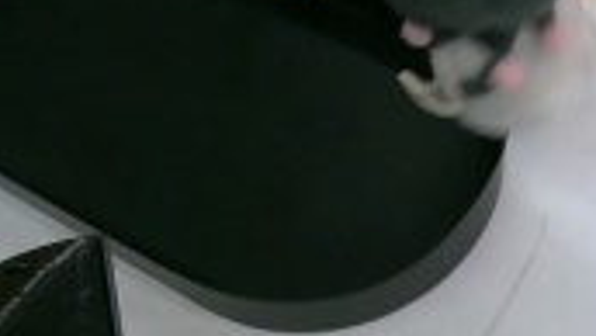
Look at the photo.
which farther the surface at (161, 168) vs the surface at (570, 261) - The surface at (161, 168)
distance camera to the surface at (240, 230) - 30 centimeters
the surface at (337, 195) camera depth - 29 centimeters
nearest pick (the surface at (441, 264), the surface at (5, 178)) - The surface at (441, 264)
the surface at (587, 188) distance from lens - 28 centimeters
range the surface at (161, 168) to the surface at (587, 188) - 17 centimeters
